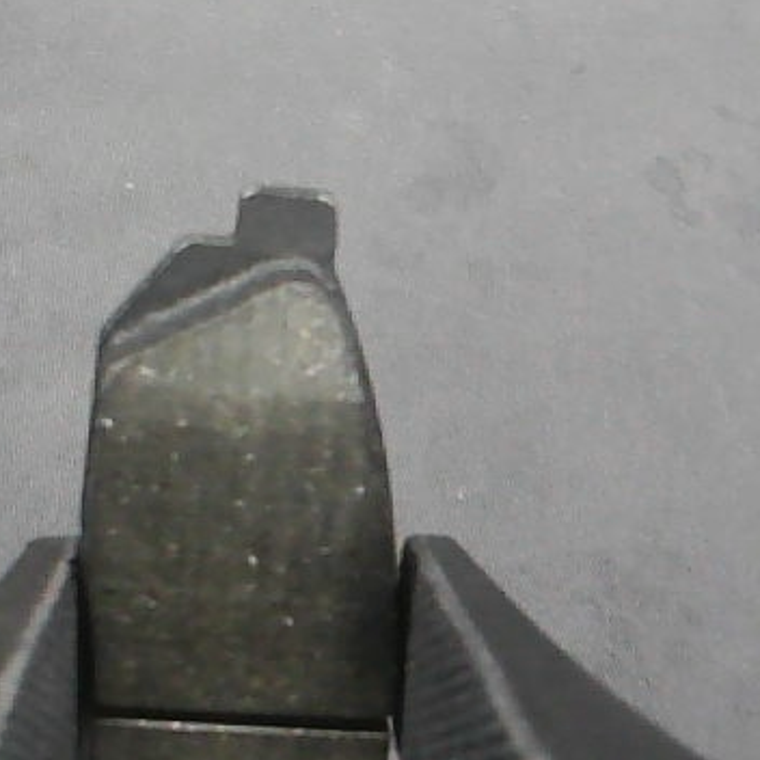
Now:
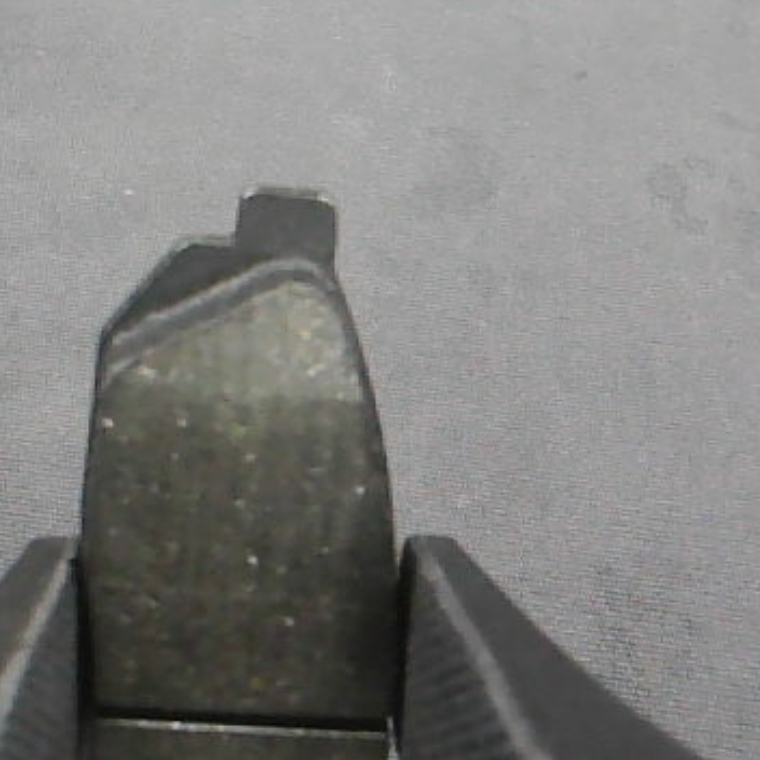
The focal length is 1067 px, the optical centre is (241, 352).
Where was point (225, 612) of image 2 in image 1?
on the gripper
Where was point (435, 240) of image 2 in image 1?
[434, 233]
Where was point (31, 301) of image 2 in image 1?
[32, 293]
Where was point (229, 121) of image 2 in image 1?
[230, 116]
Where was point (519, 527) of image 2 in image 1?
[518, 518]
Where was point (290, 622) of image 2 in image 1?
on the gripper
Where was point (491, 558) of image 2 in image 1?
[490, 548]
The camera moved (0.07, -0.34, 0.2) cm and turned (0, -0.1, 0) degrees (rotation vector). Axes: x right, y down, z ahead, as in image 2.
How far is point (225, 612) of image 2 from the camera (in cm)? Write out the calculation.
In image 1: it moves with the camera, so can't triangulate
Depth by eye: about 9.9 cm
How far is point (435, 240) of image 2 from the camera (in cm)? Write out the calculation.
In image 1: (434, 233)
Lens distortion: small
With the camera's turn undone = (434, 233) rotated by (0, 0.1, 0) degrees = (436, 233)
Parallax in y = 233 - 240 = -7 px, too small to triangulate
Depth by eye: about 48.1 cm
